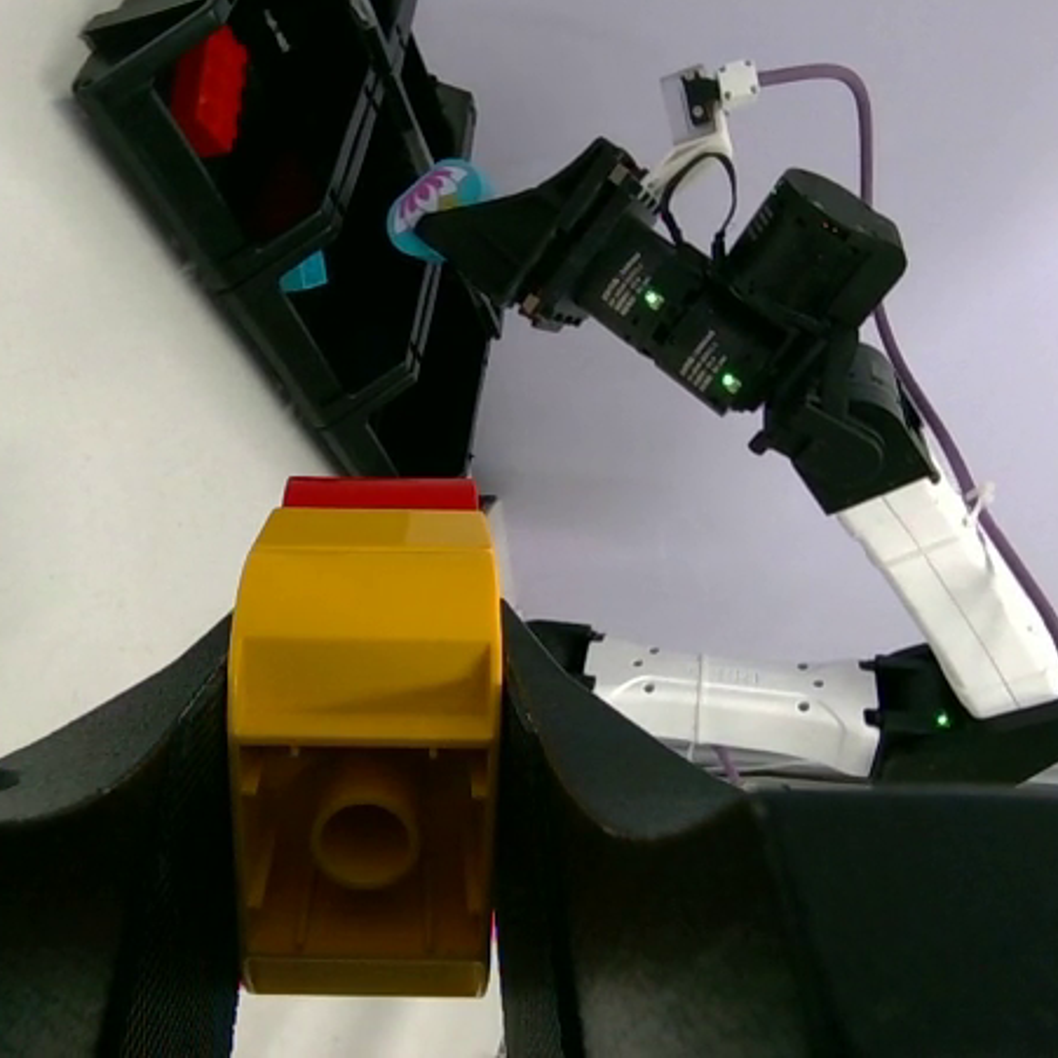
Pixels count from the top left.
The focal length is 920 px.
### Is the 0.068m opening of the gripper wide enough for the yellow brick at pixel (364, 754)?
yes

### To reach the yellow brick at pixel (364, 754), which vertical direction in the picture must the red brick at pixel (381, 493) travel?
down

